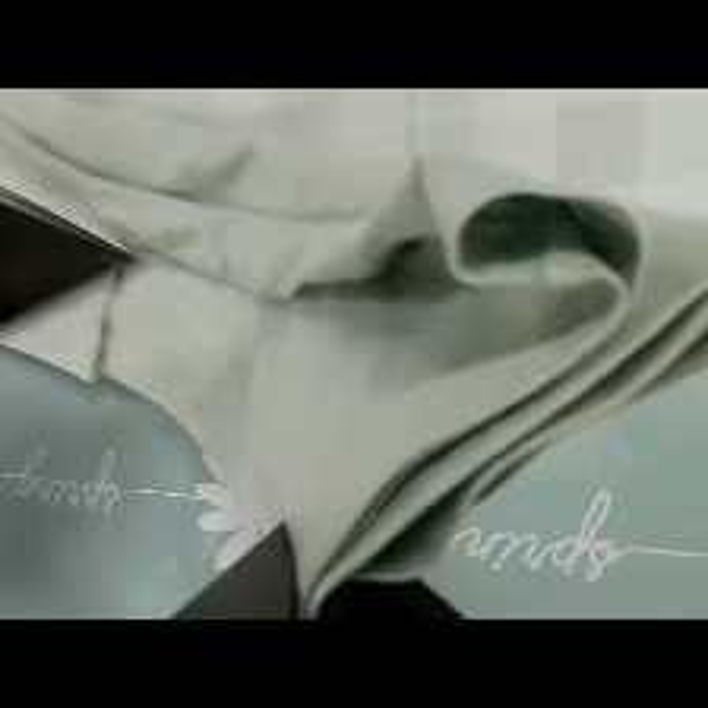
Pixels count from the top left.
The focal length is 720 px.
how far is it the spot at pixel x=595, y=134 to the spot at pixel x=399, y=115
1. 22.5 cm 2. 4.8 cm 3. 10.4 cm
3. 10.4 cm
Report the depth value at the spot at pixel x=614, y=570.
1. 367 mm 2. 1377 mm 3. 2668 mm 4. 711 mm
1. 367 mm
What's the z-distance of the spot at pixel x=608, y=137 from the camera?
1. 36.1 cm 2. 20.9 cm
1. 36.1 cm
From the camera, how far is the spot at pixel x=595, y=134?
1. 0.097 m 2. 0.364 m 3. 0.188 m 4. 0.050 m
2. 0.364 m
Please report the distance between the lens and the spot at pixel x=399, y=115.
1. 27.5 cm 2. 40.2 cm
2. 40.2 cm
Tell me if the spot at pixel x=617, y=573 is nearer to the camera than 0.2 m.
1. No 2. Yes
1. No
